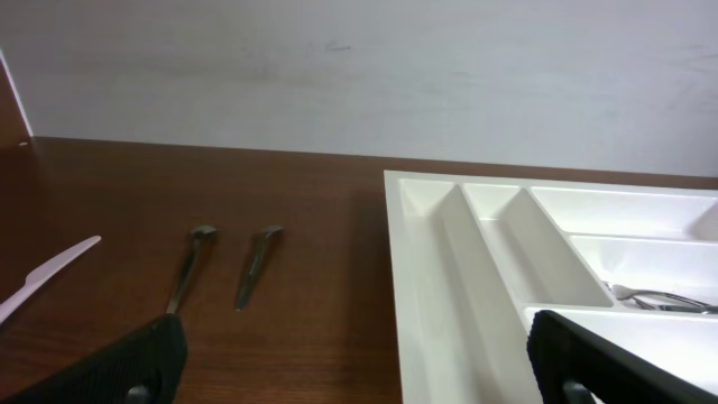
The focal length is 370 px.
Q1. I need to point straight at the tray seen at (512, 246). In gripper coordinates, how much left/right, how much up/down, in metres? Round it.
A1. 0.18 m right, 0.16 m down

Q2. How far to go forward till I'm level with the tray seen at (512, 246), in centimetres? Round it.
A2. 29 cm

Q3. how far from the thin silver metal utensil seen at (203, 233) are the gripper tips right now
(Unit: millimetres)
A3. 357 mm

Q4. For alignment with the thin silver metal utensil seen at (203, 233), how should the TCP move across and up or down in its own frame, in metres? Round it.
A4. 0.18 m left, 0.14 m down

